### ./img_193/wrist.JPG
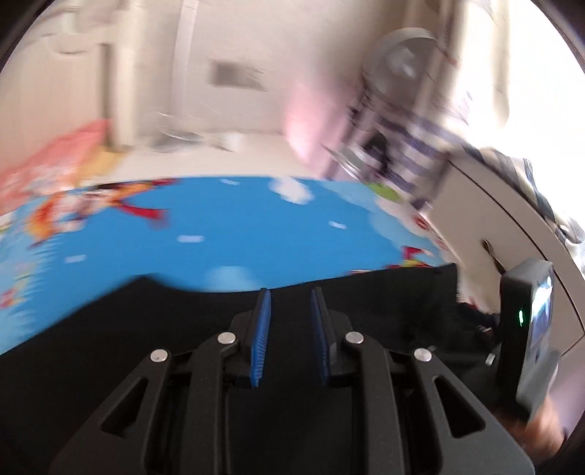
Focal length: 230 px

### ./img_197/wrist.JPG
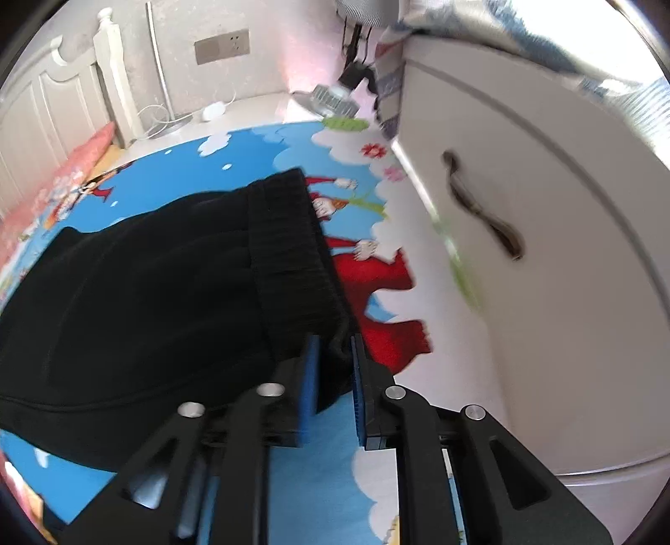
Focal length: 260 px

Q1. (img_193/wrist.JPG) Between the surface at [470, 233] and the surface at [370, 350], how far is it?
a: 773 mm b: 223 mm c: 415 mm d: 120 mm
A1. c

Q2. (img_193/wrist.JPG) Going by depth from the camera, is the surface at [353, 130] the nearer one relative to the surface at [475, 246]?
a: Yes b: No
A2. b

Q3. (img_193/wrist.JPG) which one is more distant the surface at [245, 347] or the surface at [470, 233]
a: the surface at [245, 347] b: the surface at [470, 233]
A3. b

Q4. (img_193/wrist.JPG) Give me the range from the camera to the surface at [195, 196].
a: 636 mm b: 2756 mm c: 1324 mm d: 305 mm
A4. d

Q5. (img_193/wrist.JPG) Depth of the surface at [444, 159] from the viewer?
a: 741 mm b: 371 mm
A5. b

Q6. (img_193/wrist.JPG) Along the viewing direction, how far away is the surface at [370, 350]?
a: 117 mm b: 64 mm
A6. b

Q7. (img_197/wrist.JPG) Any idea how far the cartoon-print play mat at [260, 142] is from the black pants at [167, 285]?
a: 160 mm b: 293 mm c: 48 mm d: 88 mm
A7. b

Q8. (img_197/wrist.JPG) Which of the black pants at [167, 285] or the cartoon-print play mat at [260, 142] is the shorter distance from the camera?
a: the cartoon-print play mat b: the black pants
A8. b

